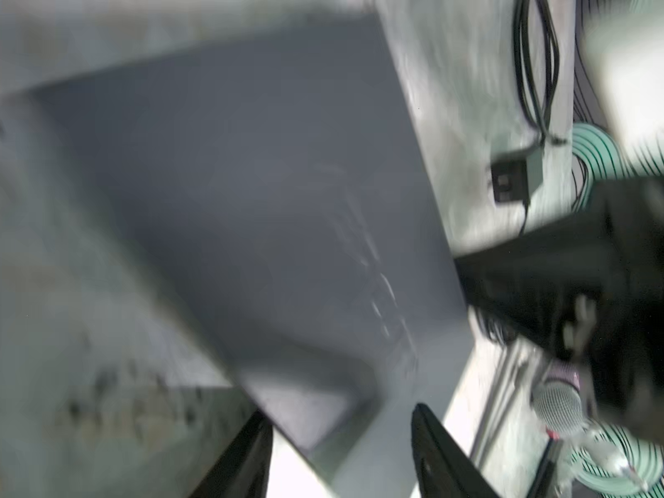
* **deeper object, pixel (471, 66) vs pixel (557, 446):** pixel (557, 446)
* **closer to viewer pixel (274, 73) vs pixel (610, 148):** pixel (274, 73)
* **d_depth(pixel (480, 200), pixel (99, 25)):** 15.4 centimetres
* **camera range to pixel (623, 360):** 10.5 centimetres
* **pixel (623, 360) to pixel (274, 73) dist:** 16.0 centimetres
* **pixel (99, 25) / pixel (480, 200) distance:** 23.1 centimetres
